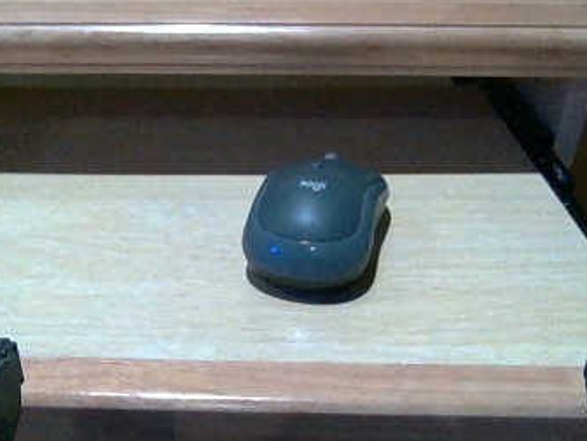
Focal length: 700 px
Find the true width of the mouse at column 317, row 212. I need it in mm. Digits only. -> 52
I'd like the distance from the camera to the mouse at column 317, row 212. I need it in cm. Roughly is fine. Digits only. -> 28
